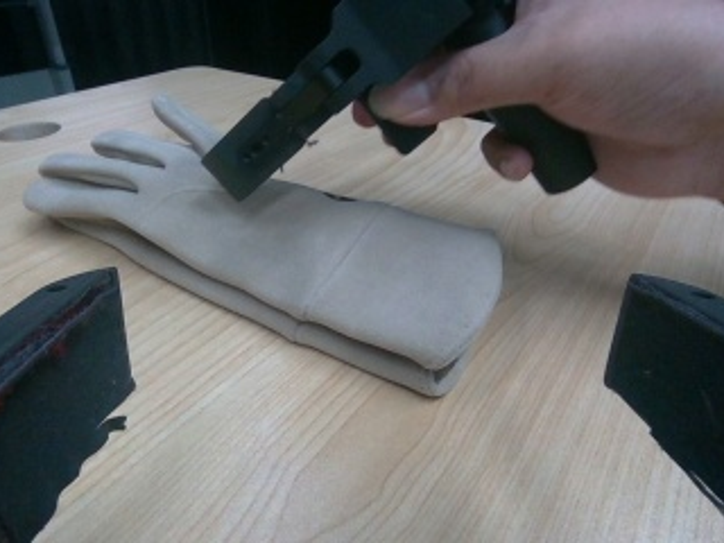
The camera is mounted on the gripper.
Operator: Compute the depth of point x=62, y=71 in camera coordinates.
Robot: 146.6 cm
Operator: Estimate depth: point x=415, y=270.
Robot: 18.8 cm
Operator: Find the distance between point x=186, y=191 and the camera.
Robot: 22.6 cm
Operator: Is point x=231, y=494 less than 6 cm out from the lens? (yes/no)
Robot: No
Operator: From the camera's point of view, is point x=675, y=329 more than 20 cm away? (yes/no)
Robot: No
